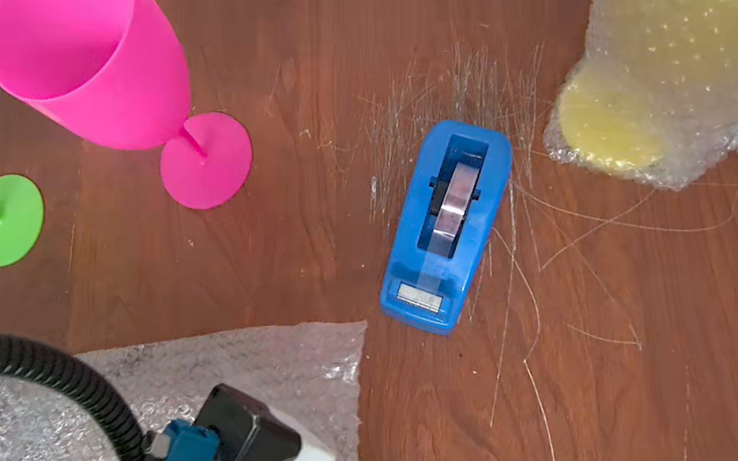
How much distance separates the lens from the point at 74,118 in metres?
0.236

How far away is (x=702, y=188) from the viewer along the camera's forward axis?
34.7cm

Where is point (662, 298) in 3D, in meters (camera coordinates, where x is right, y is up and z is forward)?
(0.176, -0.041, 0.330)

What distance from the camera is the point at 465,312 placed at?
33.5cm

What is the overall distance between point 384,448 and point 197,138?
253mm

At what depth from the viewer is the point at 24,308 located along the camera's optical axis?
35.8 centimetres

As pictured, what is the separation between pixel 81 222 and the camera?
374 millimetres

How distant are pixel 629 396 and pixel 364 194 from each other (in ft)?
0.666

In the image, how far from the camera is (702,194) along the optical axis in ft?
1.133

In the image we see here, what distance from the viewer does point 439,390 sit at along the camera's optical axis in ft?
1.060

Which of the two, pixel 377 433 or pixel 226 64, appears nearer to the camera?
pixel 377 433

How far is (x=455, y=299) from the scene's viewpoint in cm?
30.8

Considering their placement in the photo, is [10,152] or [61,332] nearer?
[61,332]

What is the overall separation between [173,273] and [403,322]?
0.172 m

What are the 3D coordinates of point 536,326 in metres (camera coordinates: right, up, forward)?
(0.103, -0.058, 0.330)

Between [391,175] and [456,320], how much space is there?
108mm

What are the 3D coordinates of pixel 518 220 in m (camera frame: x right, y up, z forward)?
(0.096, 0.004, 0.349)

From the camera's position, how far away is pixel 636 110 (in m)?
0.295

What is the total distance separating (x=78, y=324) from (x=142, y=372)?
65 mm

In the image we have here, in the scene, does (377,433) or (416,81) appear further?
(416,81)

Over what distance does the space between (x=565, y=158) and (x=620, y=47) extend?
0.099 meters
